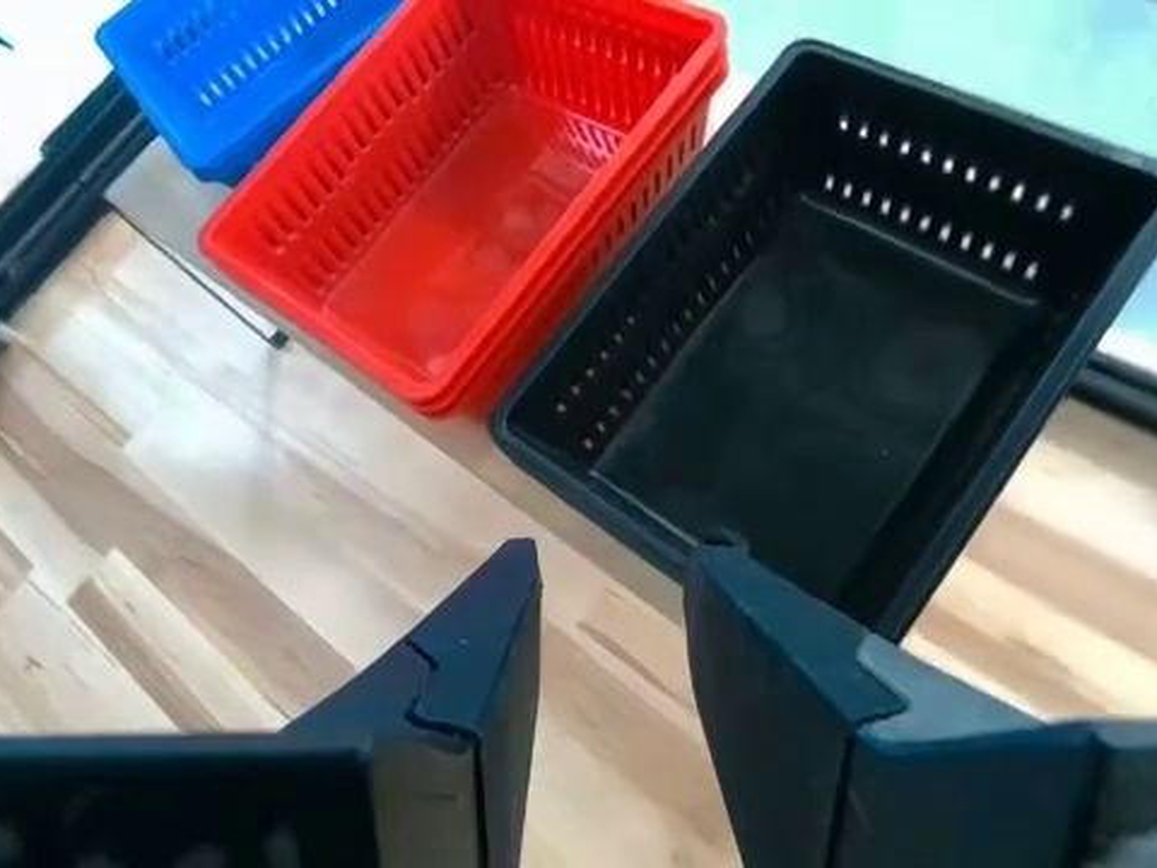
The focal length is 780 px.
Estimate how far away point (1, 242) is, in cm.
59.6
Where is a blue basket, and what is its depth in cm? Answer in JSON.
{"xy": [225, 61], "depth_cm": 38.8}
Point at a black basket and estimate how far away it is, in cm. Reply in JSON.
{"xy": [787, 399], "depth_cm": 25.3}
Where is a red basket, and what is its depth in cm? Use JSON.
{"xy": [435, 213], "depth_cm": 31.8}
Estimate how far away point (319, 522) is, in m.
0.46
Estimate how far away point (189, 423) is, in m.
0.51
